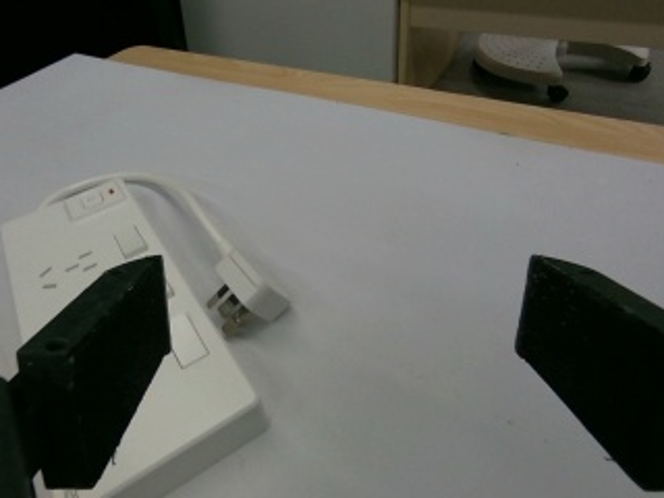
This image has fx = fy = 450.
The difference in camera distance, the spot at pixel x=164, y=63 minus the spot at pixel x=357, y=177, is 24.5 centimeters.
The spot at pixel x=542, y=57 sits 166.0 centimeters from the camera.
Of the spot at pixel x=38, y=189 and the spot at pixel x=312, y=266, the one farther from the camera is the spot at pixel x=38, y=189.
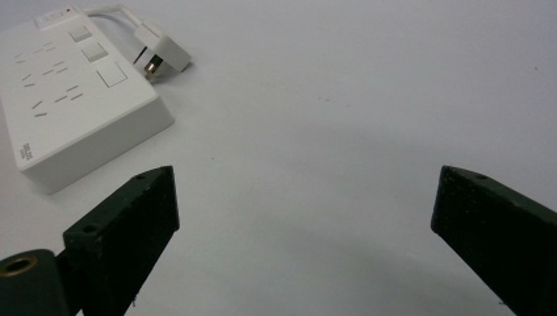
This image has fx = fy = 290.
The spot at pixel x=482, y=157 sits 15.1 centimeters from the camera.
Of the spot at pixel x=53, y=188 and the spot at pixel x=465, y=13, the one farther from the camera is the spot at pixel x=465, y=13.
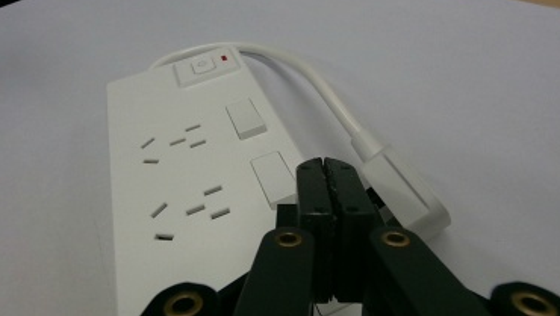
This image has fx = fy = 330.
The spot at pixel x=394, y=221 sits 10.9 centimeters from the camera.
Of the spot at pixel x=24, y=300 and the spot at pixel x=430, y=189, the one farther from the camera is the spot at pixel x=24, y=300.
